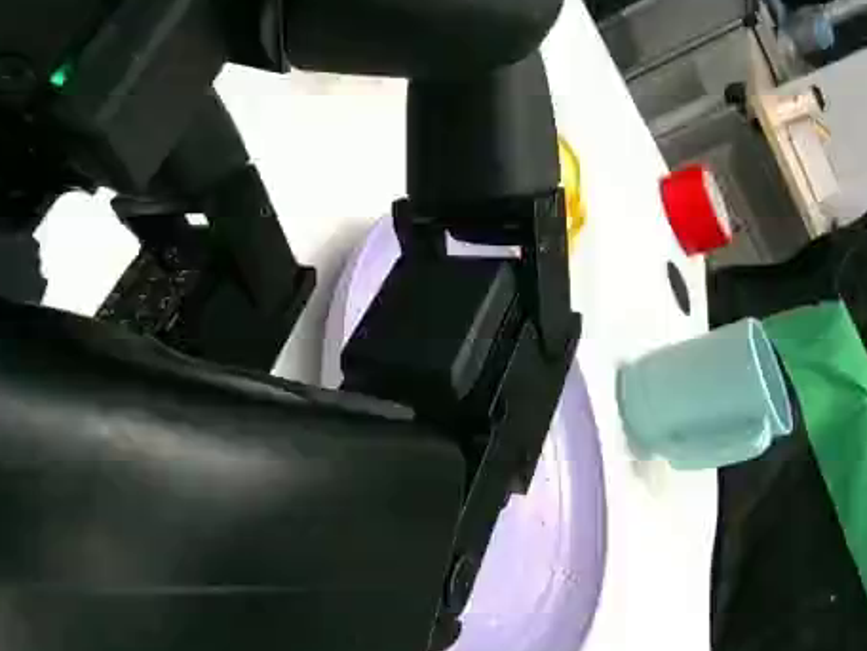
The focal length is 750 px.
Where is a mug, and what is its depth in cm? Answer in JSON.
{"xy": [702, 394], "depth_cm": 46.3}
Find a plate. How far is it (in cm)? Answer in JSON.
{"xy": [550, 585], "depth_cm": 32.9}
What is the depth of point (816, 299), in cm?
148.9
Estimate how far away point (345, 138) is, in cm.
32.7
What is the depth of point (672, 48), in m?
2.181
